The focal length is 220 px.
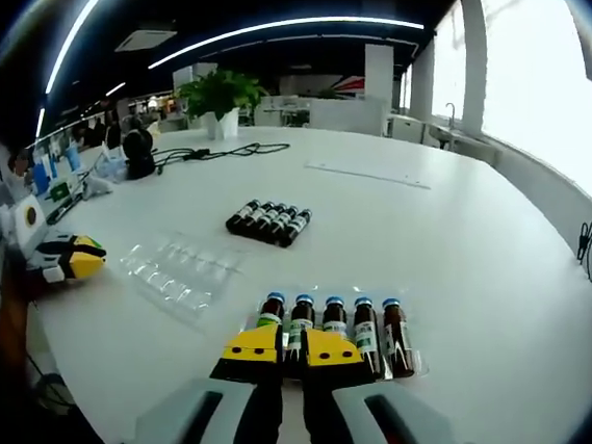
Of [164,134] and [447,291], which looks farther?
[164,134]

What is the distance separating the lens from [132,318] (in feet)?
0.512

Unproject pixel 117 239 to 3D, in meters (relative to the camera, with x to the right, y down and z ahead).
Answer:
(-0.284, 0.028, 0.263)

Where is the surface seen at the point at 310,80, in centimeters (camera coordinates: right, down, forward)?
(39.1, -392.6, 518.3)

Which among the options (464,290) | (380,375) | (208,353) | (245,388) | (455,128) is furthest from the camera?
(455,128)

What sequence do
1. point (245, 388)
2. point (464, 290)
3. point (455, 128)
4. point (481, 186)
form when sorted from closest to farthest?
point (245, 388) → point (464, 290) → point (481, 186) → point (455, 128)

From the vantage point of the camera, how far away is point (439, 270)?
215 mm

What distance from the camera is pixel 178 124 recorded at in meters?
4.055

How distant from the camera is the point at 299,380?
118 mm

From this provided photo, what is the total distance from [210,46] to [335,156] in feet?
19.879

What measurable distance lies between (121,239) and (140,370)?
0.751 ft

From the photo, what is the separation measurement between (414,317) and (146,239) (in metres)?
0.347

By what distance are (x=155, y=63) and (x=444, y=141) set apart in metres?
7.117

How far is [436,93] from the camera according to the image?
303.6cm

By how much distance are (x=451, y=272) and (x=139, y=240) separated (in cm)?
41.8

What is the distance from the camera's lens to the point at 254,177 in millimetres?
456

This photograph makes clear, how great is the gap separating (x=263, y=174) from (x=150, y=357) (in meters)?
0.414

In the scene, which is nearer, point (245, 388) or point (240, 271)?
point (245, 388)

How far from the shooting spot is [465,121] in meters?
1.824

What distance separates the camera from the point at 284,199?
368 millimetres

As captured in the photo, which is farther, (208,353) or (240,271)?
(240,271)

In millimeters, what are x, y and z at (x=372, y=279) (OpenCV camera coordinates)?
(80, 59, 213)

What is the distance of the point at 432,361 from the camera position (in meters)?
0.126
